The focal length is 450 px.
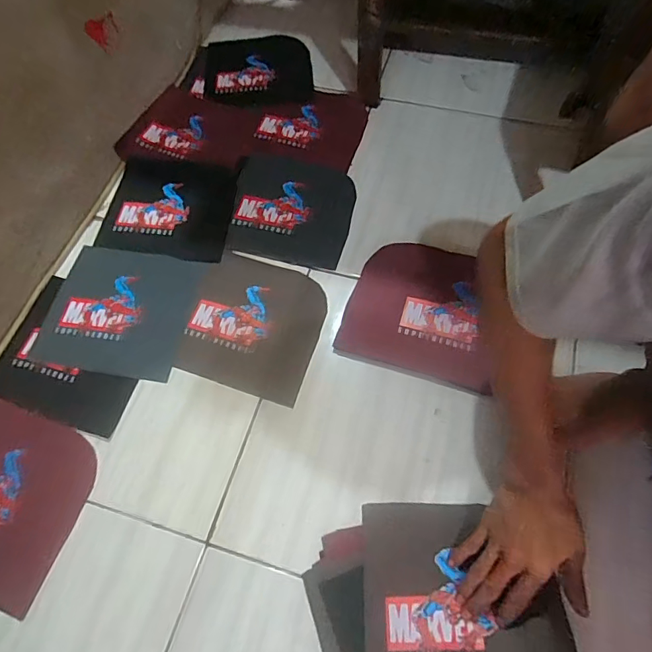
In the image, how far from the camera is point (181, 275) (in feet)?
2.364

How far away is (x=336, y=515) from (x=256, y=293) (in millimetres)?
335

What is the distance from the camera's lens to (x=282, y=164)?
2.588 ft

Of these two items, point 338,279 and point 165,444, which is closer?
point 165,444

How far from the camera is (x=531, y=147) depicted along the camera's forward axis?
0.805m

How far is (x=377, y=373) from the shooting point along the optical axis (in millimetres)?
625

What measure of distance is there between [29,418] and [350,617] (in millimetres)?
498

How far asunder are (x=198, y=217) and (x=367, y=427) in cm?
44.9

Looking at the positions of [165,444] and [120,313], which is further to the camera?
[120,313]

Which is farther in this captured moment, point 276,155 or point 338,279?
point 276,155

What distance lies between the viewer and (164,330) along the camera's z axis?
68.3 cm

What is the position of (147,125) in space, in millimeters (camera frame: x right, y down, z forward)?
(-335, -379, 849)

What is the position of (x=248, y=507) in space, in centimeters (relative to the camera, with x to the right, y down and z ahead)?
(-9.5, 22.5, 57.3)

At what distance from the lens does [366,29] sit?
71.8 centimetres

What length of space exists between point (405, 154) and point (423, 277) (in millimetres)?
293

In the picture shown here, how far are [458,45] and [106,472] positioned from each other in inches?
38.21

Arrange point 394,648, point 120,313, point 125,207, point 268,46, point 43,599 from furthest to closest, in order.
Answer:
point 268,46, point 125,207, point 120,313, point 43,599, point 394,648

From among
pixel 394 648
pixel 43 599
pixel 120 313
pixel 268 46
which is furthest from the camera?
pixel 268 46

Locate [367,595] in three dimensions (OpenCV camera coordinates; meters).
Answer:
(0.047, 0.304, 0.519)

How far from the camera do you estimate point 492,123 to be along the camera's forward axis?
82.6 centimetres

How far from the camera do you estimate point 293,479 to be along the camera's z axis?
583 mm

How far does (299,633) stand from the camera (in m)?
0.518

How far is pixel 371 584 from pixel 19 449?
494mm
